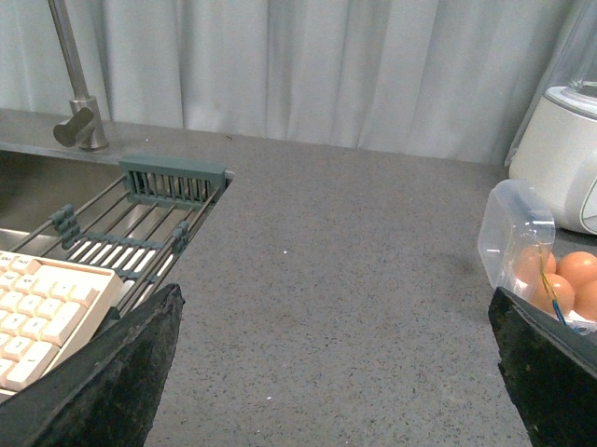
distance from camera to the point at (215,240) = 46.9 cm
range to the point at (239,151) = 70.8 cm
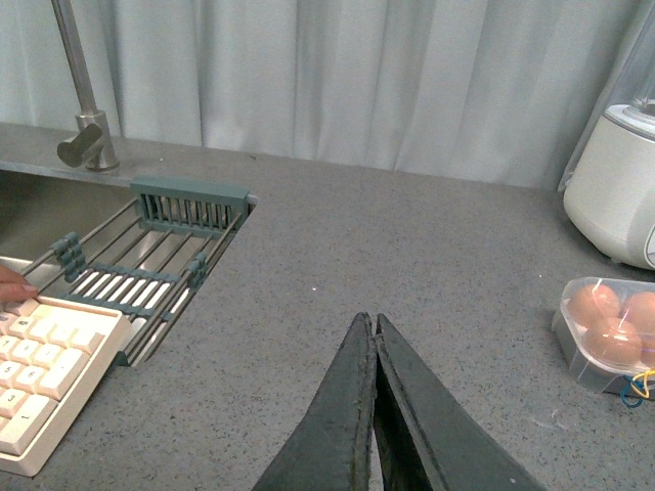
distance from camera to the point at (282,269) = 47.1 cm
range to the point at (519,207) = 64.2 cm
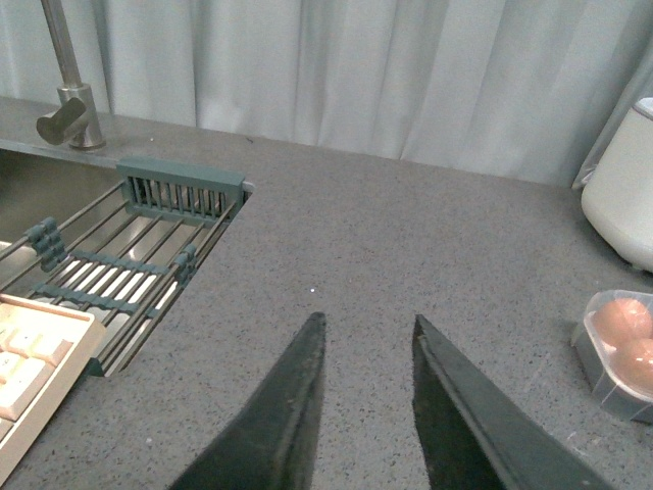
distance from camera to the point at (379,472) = 26.1 cm
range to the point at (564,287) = 44.5 cm
